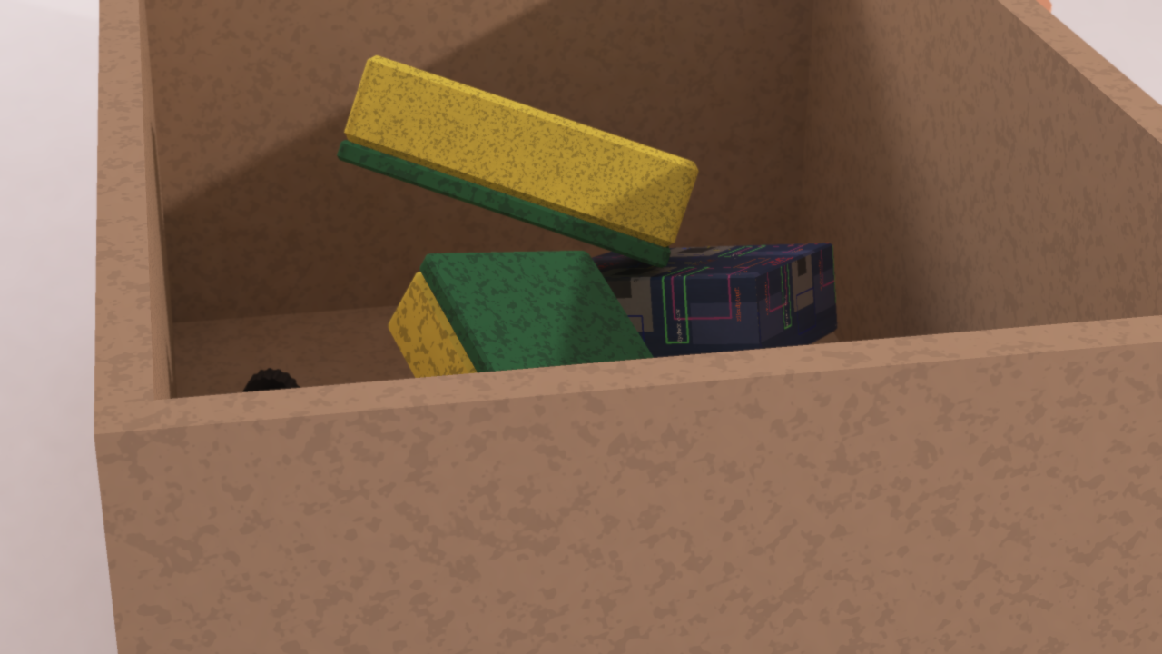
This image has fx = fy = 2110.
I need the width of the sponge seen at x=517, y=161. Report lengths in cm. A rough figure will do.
About 3 cm, judging by the image.

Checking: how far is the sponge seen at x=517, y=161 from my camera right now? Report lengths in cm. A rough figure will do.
It's 61 cm away.

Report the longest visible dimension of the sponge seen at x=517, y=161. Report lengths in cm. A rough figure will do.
I'd put the sponge seen at x=517, y=161 at 10 cm.

